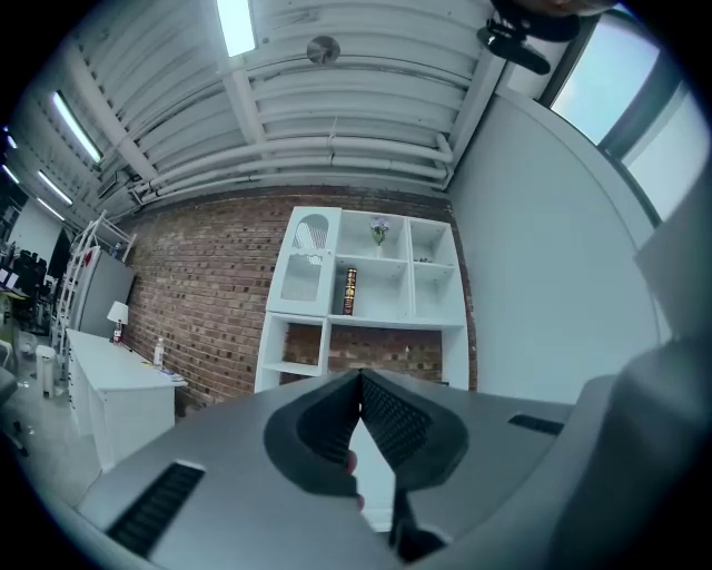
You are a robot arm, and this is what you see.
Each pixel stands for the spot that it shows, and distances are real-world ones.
straight-line distance the spot at (330, 214) to the spot at (217, 274) = 1038 mm.
depth reading for the spot at (217, 274) = 1124 mm.
more remote of the spot at (330, 214) and the spot at (233, 261) = The spot at (233, 261).
the spot at (382, 170) depth value = 1328 mm.
farther one between the spot at (205, 234) and the spot at (354, 264) = The spot at (205, 234).
point-to-point distance the spot at (369, 204)–the spot at (354, 264) = 799 mm.
